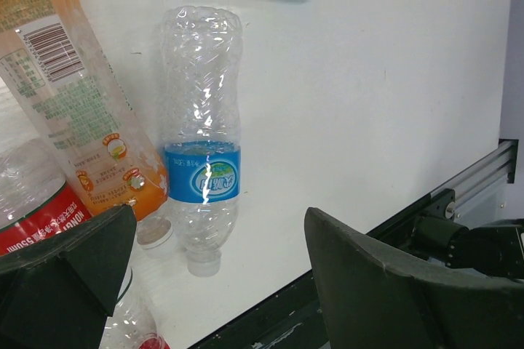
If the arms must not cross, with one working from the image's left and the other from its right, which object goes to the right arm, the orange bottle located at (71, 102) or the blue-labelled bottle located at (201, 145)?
The blue-labelled bottle.

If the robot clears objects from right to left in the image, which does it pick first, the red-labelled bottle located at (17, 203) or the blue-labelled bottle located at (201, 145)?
The blue-labelled bottle.

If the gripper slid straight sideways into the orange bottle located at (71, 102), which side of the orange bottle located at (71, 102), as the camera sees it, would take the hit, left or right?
Right.

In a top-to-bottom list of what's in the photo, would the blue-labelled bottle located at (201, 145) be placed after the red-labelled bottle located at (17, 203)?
No.

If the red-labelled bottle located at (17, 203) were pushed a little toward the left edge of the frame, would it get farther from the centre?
Yes.

